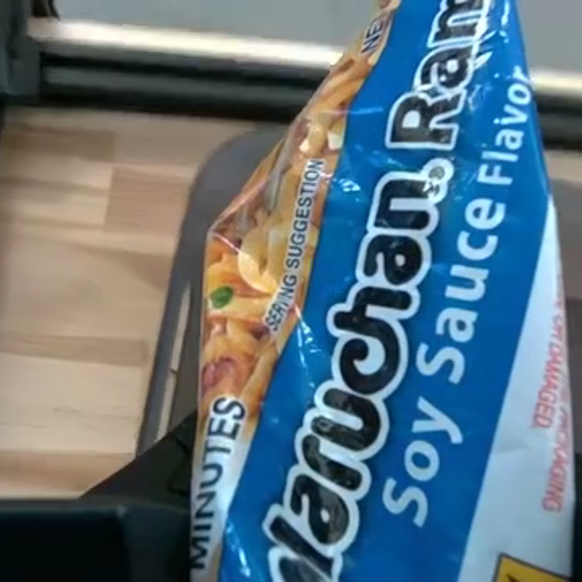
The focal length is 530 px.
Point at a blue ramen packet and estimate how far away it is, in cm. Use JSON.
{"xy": [409, 307], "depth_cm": 6.0}
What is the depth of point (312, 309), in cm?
6.6
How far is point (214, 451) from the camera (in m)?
0.067
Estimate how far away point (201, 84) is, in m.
0.218
